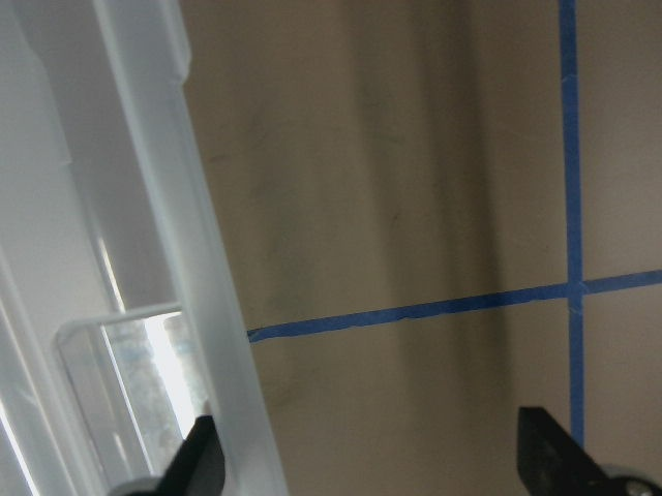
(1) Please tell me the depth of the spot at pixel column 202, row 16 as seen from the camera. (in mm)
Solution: 277 mm
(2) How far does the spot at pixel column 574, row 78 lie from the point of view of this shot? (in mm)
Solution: 290 mm
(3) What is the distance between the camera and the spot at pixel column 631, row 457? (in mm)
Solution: 357 mm
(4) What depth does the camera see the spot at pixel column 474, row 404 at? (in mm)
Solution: 343 mm
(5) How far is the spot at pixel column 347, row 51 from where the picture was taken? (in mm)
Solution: 284 mm
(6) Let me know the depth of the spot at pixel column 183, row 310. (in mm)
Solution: 316 mm
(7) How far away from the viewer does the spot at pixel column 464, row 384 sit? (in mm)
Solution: 339 mm
